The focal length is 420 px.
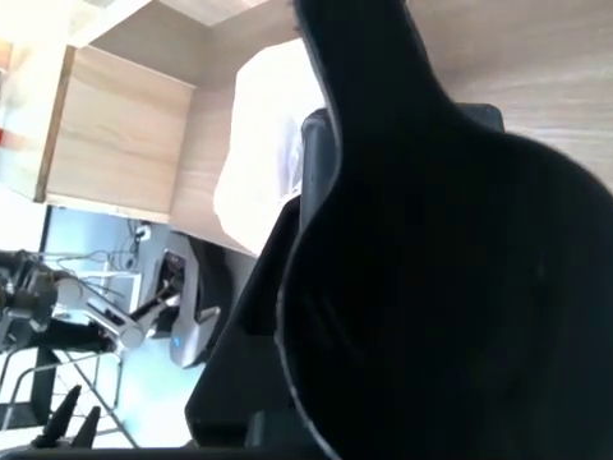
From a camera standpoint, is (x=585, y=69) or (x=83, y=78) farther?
(x=83, y=78)

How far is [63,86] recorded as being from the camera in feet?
2.775

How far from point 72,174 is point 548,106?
0.867 m

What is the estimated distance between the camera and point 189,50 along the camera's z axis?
94.6 centimetres

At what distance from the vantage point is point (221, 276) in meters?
2.004

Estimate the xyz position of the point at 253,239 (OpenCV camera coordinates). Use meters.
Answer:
(-0.072, 0.013, 0.588)

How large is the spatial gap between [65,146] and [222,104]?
320 millimetres

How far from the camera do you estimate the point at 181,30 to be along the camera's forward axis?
0.927m

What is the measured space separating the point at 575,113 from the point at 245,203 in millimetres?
463

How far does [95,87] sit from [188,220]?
0.322 m

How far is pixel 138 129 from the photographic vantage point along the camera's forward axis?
93.5 centimetres

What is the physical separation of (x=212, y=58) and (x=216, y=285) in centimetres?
122.2

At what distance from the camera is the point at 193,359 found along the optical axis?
190.4cm

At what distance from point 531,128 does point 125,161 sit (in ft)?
2.686

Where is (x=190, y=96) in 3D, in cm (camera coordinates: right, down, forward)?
(-26.4, -30.9, 98.2)

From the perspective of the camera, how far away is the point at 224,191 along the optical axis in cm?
66.3

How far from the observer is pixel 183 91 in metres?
0.969

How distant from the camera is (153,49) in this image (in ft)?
2.965

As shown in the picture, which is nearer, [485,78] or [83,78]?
[485,78]

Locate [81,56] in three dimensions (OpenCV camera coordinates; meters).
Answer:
(-0.440, -0.341, 0.850)
